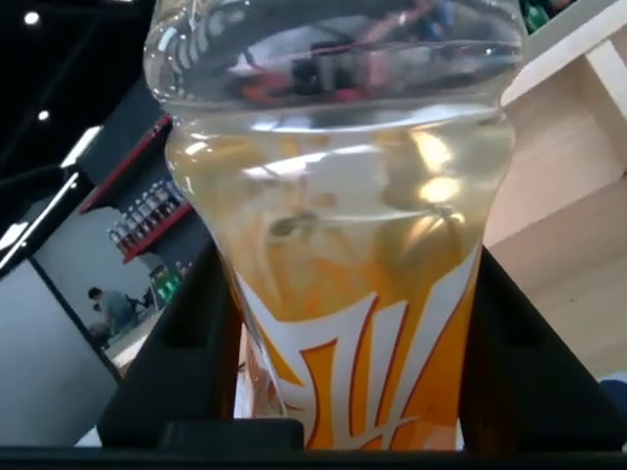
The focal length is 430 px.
How far does the surface at (x=622, y=290) lie from the point of view of this shot (inches)?
It's roughly 13.3 inches from the lens.
Is the surface at (x=515, y=236) further away from the camera than the surface at (x=563, y=426)? Yes or no?
Yes
Camera-to-surface at (x=229, y=293) range (inches)?
3.6 inches, roughly.
From this vantage point, how far off is the surface at (x=160, y=169) (inches)?
85.8 inches from the camera.
Checking: how far is the surface at (x=141, y=372) from my camera right now (inches)?
2.9 inches.
